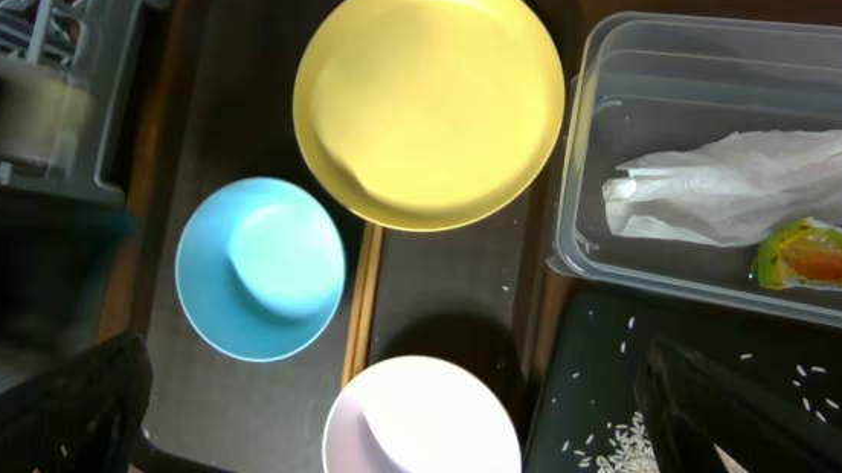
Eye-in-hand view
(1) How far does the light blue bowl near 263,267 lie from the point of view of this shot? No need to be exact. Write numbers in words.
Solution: thirty-seven centimetres
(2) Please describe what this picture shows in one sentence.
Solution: The picture shows a dark surface holding yellow, blue and white dishes, a pair of thin wooden sticks, a clear container with crumpled paper and a colourful wrapper, and scattered white grains.
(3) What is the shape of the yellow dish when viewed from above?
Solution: Round.
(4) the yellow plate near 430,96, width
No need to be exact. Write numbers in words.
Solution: nineteen centimetres
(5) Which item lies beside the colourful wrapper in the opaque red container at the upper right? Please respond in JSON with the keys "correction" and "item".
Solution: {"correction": "The container is clear, not opaque red.", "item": "crumpled white paper"}
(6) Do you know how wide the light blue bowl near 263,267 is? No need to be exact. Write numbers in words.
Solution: twelve centimetres
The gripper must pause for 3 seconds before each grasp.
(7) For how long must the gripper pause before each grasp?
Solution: The gripper must pause for 3 seconds.
